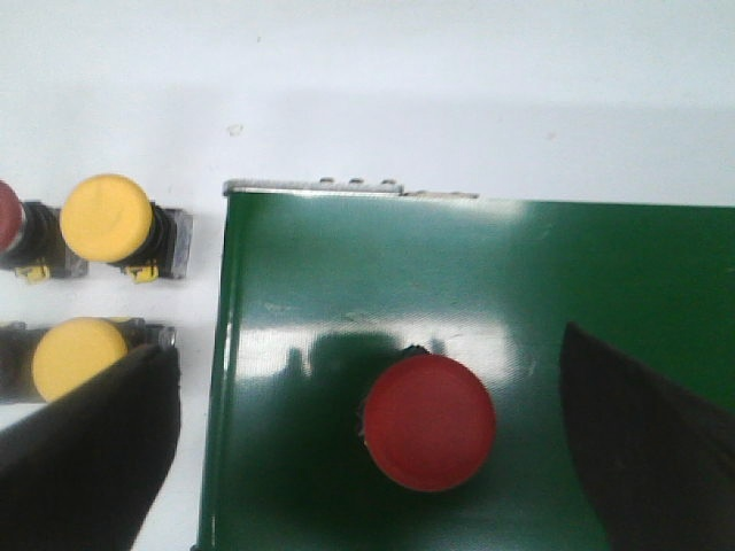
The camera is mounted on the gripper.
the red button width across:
0.035 m.
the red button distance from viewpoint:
0.148 m.
